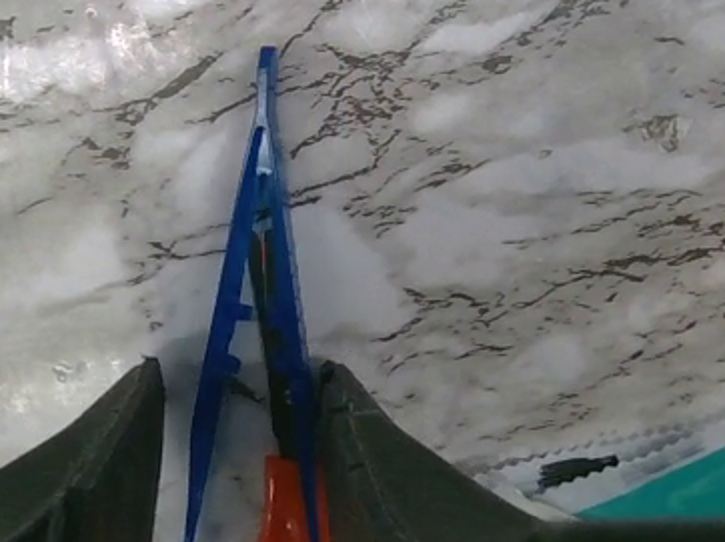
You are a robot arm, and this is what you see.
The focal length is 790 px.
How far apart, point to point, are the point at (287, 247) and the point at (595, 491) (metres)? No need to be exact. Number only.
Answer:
0.08
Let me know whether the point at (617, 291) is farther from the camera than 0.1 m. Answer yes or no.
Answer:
yes
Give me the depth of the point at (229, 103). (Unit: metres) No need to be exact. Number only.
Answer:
0.14
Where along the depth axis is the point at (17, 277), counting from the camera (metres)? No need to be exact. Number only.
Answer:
0.14
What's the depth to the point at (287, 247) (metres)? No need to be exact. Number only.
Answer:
0.14
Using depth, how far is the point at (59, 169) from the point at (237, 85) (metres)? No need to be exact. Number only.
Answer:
0.04
